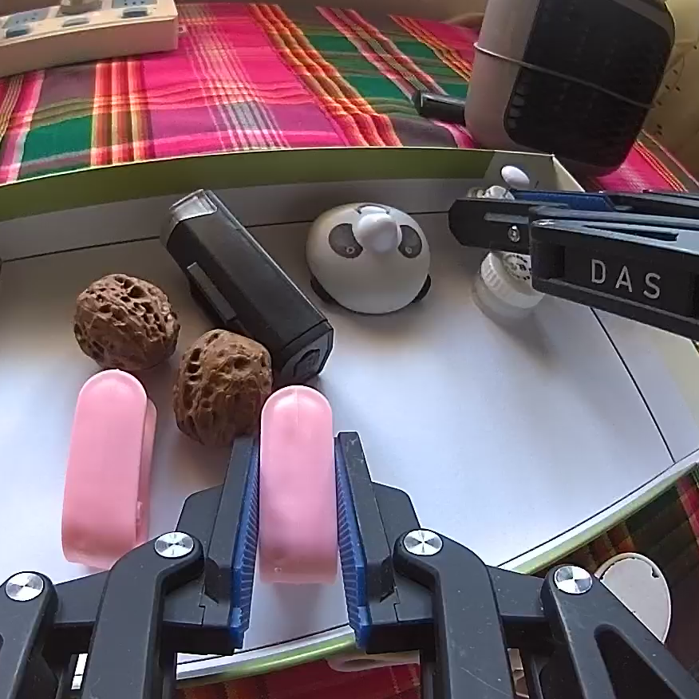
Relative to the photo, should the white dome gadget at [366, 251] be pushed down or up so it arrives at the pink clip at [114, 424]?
Down

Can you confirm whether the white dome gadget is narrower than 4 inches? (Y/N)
Y

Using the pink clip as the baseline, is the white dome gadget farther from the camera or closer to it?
Farther

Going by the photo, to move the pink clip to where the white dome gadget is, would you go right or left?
Right

